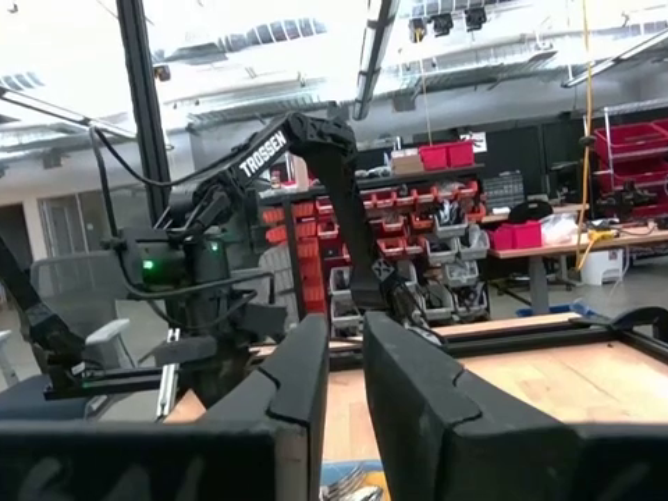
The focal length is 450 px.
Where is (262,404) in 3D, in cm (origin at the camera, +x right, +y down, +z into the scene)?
(-1.0, 2.2, 6.3)

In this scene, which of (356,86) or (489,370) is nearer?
(489,370)

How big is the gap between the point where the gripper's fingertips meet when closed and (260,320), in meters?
0.402

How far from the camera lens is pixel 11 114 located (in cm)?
377.1

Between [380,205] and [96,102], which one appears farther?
[96,102]

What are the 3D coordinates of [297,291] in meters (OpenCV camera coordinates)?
(-0.216, 0.234, 2.578)

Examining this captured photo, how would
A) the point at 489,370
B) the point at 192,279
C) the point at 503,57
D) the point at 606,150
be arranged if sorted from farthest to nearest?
the point at 503,57 → the point at 606,150 → the point at 489,370 → the point at 192,279

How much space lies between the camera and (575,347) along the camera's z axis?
747 mm

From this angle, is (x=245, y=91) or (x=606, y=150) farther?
(x=245, y=91)

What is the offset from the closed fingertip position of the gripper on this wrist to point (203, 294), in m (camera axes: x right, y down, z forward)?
(-0.142, 0.028, 0.369)

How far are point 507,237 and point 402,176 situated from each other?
58.5 centimetres

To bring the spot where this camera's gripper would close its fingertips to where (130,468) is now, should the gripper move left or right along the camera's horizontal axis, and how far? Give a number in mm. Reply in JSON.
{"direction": "left", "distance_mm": 17}

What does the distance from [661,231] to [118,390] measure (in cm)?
245.1

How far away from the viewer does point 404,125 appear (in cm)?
453.0

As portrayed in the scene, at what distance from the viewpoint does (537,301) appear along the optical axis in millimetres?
2515

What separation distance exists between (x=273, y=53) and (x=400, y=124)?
143.7cm

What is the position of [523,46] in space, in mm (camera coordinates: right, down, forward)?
(1682, -1818, 4169)

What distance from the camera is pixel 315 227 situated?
98.66 inches

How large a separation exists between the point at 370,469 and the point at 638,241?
221.5 cm

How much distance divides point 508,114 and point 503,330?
422.4 cm

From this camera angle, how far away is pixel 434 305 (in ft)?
7.535

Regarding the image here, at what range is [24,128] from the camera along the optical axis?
4083mm

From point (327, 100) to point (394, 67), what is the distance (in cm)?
72.3

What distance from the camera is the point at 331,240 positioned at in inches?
98.01

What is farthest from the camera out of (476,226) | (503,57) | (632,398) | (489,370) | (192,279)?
(503,57)

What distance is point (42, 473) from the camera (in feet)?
0.111

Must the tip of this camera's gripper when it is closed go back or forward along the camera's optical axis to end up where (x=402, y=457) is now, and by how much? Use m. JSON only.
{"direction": "back", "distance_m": 0.033}
